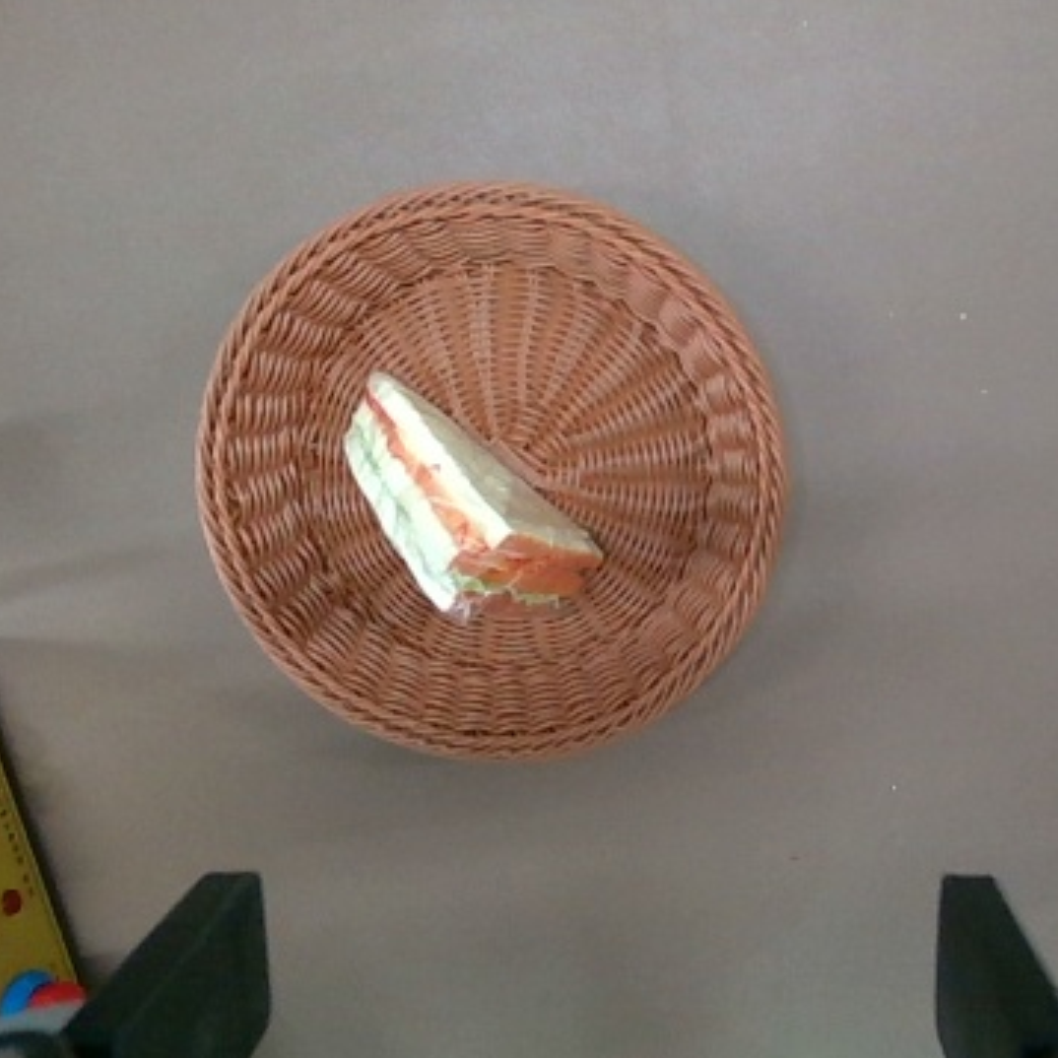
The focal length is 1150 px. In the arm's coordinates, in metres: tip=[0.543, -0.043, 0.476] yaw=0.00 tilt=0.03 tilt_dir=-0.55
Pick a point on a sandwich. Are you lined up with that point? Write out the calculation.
Sandwich: at (462, 500)
Spot straight below the gripper: (643, 467)
Error right in the image ≈ -0.081 m
Error up in the image ≈ -0.001 m
Image right, in the arm's axes = (cos(yaw), sin(yaw)) = (cos(0.00), sin(0.00)) = (1.000, 0.000)
Image up, in the arm's axes = (-sin(yaw), cos(yaw)) = (0.000, 1.000)
Move = error right · image right + error up · image up = -0.081 · (1.000, 0.000) + (-0.001) · (0.000, 1.000) = (-0.081, -0.001) m
New position = tip + move = (0.543, -0.043) + (-0.081, -0.001) = (0.462, -0.044) m
Length of the move = √((-0.081)² + (-0.001)²) = 0.081 m
Lined up (within 0.02 m)? 0.081 ≥ 0.02, so no
